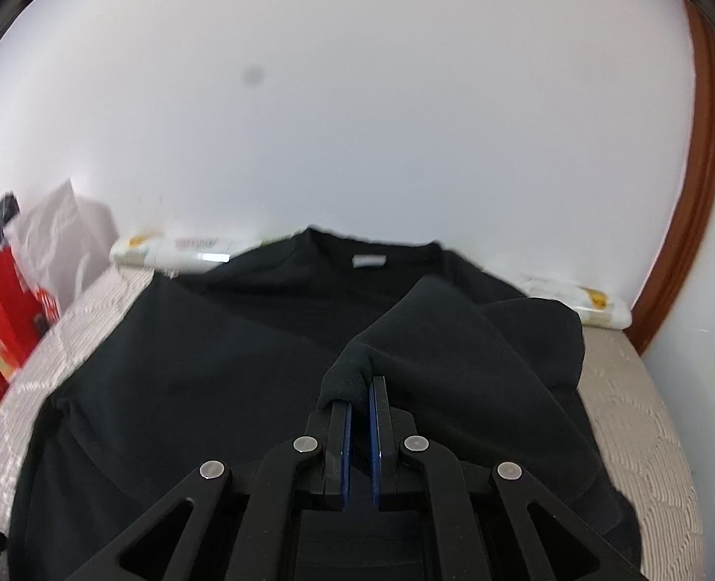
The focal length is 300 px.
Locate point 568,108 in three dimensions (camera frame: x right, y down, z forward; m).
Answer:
(0.313, -0.280, 0.309)

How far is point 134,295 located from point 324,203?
0.304 metres

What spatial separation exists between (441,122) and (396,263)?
209 millimetres

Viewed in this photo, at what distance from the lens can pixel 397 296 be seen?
0.340 meters

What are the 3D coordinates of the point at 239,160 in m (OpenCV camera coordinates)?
(-0.177, -0.197, 0.402)

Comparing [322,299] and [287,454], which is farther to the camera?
[322,299]

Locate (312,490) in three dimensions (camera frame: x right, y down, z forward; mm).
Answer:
(-11, 47, 60)

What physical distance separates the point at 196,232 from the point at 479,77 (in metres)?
0.494

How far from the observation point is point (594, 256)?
379 mm

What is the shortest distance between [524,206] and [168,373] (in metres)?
0.471

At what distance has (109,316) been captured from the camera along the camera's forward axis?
0.296 m

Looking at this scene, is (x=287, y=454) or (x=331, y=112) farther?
(x=331, y=112)

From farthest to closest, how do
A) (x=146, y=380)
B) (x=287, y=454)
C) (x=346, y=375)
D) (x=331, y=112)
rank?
(x=331, y=112) > (x=146, y=380) > (x=346, y=375) > (x=287, y=454)

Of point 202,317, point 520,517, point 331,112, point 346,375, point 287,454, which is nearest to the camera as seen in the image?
point 520,517

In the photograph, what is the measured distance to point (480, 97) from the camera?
332 mm

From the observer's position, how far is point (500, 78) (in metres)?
0.314

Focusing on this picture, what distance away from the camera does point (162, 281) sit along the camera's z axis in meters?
0.323

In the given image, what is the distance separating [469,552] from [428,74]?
45.6cm

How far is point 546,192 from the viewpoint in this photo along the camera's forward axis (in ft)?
1.173

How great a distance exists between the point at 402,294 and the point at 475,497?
0.288 m

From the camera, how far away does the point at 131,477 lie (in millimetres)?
139

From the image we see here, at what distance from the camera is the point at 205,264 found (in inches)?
14.71

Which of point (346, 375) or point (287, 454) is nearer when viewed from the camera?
point (287, 454)
